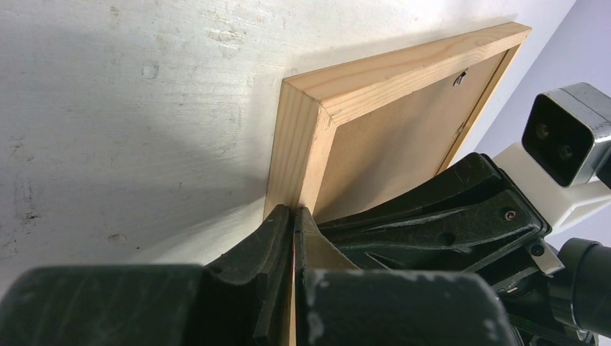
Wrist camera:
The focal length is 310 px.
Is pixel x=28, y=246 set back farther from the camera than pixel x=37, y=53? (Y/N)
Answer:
Y.
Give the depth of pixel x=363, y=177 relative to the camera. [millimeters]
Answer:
223
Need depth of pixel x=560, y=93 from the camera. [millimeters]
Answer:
162
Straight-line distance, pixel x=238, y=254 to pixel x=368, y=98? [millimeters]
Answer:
88
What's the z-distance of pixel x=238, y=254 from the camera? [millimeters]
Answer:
85
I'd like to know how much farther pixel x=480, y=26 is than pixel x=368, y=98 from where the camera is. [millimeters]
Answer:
118
